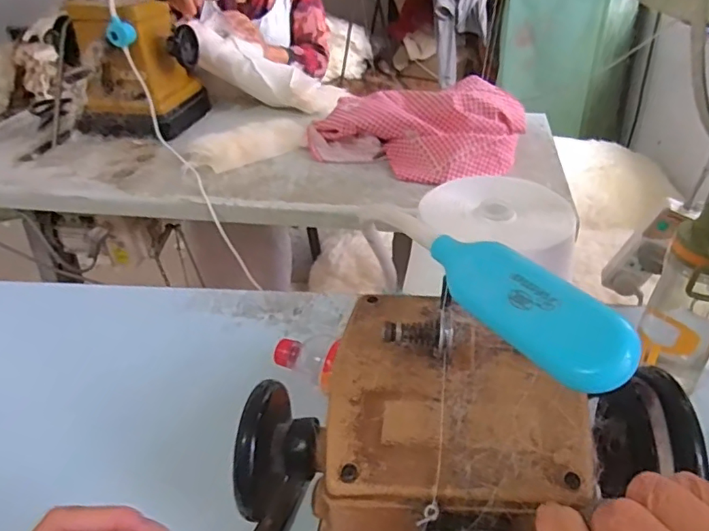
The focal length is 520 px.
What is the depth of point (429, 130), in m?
0.98
